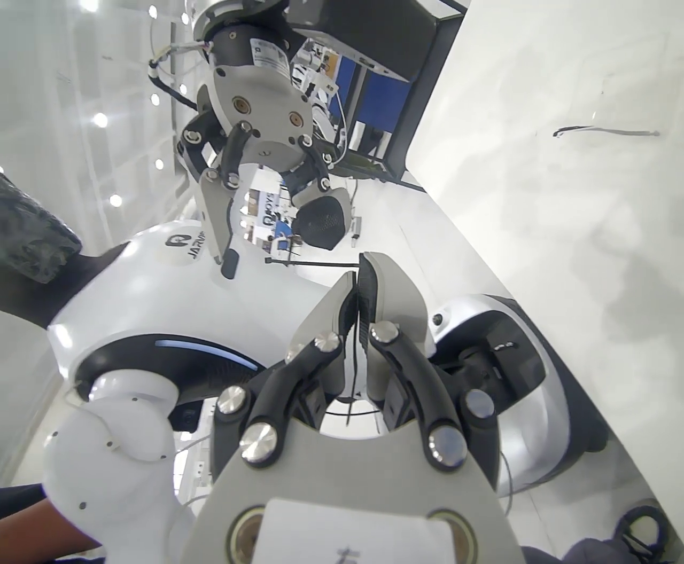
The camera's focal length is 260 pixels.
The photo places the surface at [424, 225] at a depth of 1745 millimetres.
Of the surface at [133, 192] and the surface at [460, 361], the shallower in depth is the surface at [460, 361].
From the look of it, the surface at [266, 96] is 163 millimetres from the camera.
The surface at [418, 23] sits 115 millimetres from the camera.
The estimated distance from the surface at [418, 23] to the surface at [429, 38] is 11 millimetres.
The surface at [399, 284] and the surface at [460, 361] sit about 903 millimetres from each other.
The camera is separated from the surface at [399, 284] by 101 millimetres.
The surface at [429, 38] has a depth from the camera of 123 millimetres.
